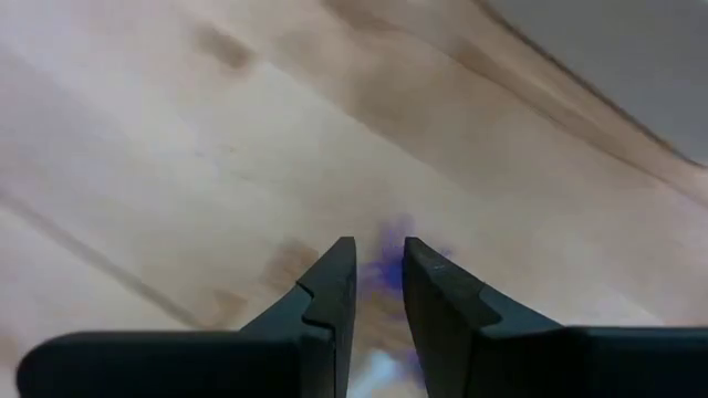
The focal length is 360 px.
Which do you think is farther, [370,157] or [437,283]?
[370,157]

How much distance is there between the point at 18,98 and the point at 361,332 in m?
0.139

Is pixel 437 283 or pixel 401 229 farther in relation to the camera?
pixel 401 229

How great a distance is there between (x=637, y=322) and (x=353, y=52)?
132mm

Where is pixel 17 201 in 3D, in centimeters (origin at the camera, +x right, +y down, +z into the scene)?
(-11.1, 0.2, 11.8)

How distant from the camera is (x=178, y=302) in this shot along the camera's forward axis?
0.118 meters

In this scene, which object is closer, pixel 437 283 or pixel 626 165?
pixel 437 283

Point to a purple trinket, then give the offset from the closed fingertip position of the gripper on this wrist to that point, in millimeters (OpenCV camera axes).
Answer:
[389,265], offset (3, 5, 10)

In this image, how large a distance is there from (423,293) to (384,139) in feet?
0.183

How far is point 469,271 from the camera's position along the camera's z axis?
11.9 centimetres

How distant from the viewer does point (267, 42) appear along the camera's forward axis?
0.399 feet

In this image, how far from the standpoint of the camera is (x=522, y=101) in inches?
4.80

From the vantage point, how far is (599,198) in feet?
0.396

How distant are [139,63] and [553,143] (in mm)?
143

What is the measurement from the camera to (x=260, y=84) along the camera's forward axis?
4.76 inches

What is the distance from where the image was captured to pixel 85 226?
118mm

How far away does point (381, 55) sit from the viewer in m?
0.122

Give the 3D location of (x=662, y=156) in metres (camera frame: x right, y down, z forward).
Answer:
(0.107, -0.014, 0.122)
